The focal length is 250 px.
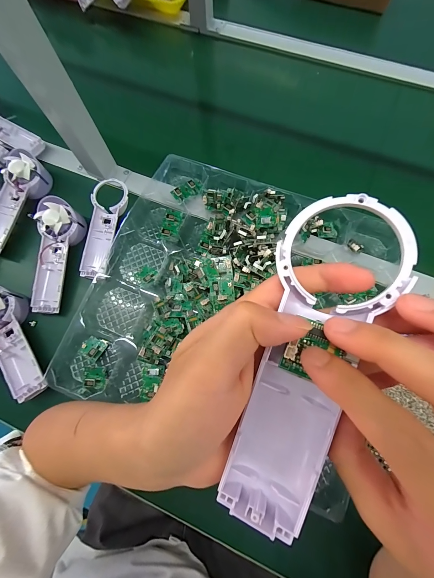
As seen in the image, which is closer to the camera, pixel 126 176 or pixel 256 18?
pixel 126 176

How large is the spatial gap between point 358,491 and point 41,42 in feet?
1.563

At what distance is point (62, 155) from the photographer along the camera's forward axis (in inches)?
18.57

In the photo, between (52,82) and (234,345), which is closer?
(234,345)

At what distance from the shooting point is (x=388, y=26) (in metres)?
0.784

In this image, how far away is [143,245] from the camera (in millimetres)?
406

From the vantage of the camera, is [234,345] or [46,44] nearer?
[234,345]

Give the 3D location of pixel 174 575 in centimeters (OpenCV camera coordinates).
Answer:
(-5.5, 37.4, 33.1)

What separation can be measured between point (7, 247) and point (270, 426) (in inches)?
19.27

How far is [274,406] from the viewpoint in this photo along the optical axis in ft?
0.453

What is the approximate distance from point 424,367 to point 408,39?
3.822 ft

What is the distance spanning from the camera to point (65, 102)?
338 millimetres

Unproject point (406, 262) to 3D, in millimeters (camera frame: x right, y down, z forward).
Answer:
(88, -12, 117)

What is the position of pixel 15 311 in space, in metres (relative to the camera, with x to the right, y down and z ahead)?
(-0.293, 0.033, 0.370)

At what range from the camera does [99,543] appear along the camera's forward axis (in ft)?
1.193

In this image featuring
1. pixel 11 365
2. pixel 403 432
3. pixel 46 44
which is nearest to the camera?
pixel 403 432

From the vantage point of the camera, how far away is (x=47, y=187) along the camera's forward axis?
45.2 centimetres

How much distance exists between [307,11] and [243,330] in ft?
2.862

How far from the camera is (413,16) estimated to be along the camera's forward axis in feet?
2.451

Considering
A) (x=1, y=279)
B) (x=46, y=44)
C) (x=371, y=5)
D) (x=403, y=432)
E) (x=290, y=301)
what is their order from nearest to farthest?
(x=403, y=432) < (x=290, y=301) < (x=46, y=44) < (x=1, y=279) < (x=371, y=5)

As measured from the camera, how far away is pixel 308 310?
0.139m

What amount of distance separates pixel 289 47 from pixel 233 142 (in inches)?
12.37

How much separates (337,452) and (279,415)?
0.031 metres
